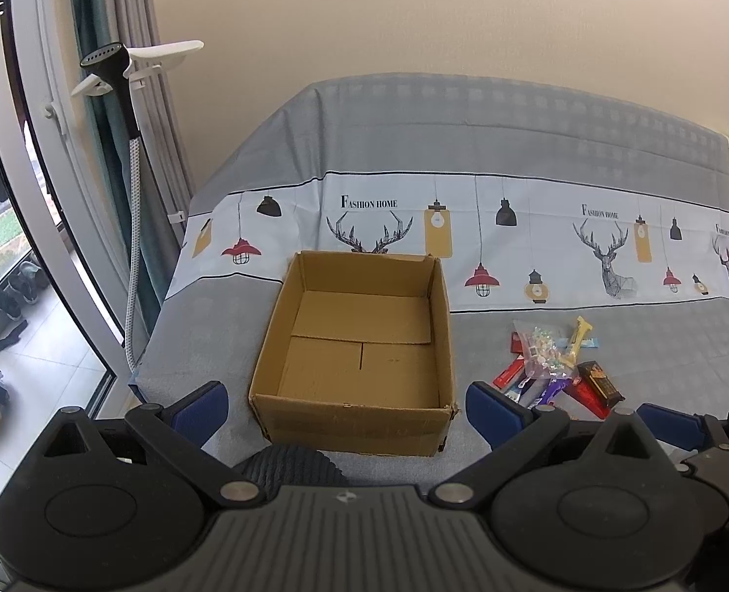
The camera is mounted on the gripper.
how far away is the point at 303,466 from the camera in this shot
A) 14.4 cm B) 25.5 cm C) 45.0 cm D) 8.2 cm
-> C)
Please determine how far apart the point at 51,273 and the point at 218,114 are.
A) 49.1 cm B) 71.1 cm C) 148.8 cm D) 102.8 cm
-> B)
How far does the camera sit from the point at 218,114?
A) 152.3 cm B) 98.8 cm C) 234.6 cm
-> B)
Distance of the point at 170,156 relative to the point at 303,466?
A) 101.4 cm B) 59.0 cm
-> A)
